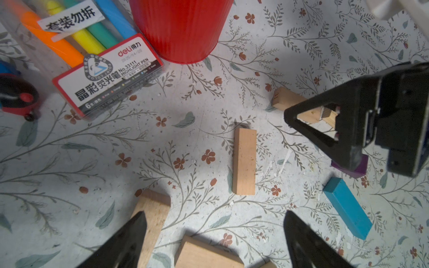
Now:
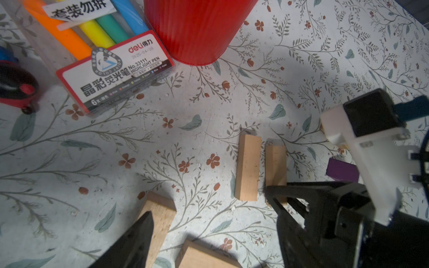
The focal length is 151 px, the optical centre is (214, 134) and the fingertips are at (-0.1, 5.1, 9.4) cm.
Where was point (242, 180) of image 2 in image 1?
[238, 174]
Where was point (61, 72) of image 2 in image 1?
[57, 79]
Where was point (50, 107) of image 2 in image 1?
[50, 113]
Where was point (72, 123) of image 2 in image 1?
[71, 127]
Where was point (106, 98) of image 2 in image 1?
[98, 101]
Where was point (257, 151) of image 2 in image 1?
[252, 144]
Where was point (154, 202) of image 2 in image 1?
[148, 198]
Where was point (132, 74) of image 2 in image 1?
[122, 76]
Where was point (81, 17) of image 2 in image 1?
[73, 27]
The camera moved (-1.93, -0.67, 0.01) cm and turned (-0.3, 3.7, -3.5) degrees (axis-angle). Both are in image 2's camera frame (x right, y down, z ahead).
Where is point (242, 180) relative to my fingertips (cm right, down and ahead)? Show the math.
In image 1: (238, 174)
Lens distortion: small
Without the rotation = (238, 174) rotated by (0.3, -3.7, 3.5) degrees = (226, 174)
Shift in x = 226 − 242 = -16 px
Pixels from centre = 226 − 214 = 12 px
Depth = (focal length × move right − pixels from centre × move ahead) / shift = (151 × (-1.93) − 12 × 0.01) / (-16) = (-291.43 − 0.12) / (-16) = -291.55 / (-16) = 18.2 cm
Right of the camera ≈ 3.3 cm
Down from the camera ≈ 5.2 cm
From the fingertips = (right, down, depth) − fingertips = (3.3, 5.2, 18.2) − (-0.1, 5.1, 9.4) = (3.4, 0.1, 8.8) cm
Between the fingers? no
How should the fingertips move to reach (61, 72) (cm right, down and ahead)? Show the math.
In image 1: (57, 79)
Lens distortion: small
Without the rotation = (57, 79) rotated by (0.3, -3.7, 3.5) degrees = (39, 63)
Shift in x = 39 − 61 = -22 px
Pixels from centre = 39 − 214 = -175 px
Depth = (focal length × move right − pixels from centre × move ahead) / shift = (151 × (-1.93) − (-175) × 0.01) / (-22) = (-291.43 − (-1.75)) / (-22) = -289.68 / (-22) = 13.2 cm
Right of the camera ≈ -13.5 cm
Down from the camera ≈ -5.1 cm
From the fingertips = (right, down, depth) − fingertips = (-13.5, -5.1, 13.2) − (-0.1, 5.1, 9.4) = (-13.4, -10.2, 3.8) cm
Between the fingers? no
